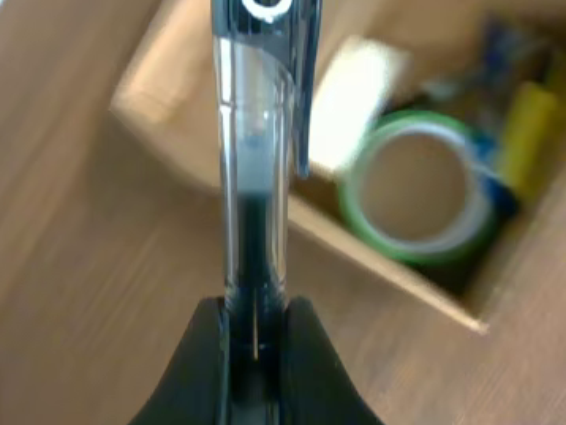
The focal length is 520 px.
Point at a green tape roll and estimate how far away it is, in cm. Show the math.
Position in the image: (440, 247)
Opposite edges: (388, 117), (434, 264)
Size in the image = √((434 - 388)² + (264 - 117)²) = 154 px
Physical size ≈ 9.3 cm
Distance from the camera = focal length × physical size / size in the image = 520 × 9.3 / 154 = 31.4 cm
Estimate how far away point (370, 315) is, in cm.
35.6
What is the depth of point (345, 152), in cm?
31.2
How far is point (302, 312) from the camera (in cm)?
8.6
